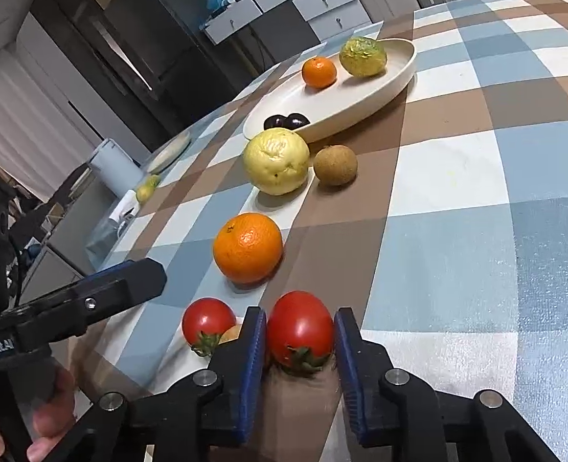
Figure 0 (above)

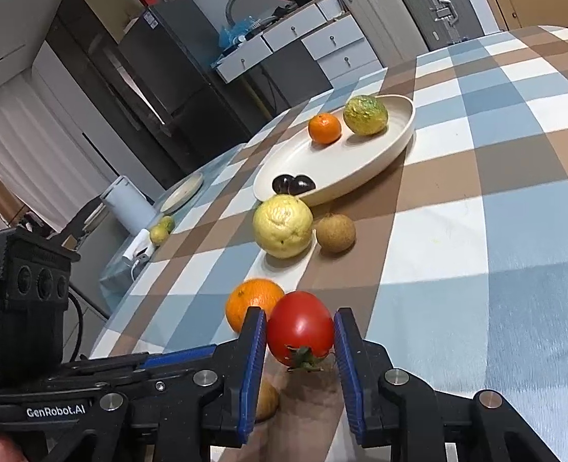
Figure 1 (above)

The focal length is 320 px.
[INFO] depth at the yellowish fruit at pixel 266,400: 5.8 inches
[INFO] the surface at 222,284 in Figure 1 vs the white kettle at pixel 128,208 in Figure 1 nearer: the surface at 222,284 in Figure 1
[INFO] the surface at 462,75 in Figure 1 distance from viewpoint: 13.3 inches
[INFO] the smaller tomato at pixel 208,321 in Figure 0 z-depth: 5.8 inches
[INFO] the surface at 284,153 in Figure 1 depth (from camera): 16.1 inches
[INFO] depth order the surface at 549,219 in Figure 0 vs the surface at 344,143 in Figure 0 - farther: the surface at 344,143 in Figure 0
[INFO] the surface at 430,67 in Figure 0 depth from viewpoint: 10.1 inches
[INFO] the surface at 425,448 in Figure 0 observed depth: 1.9 inches
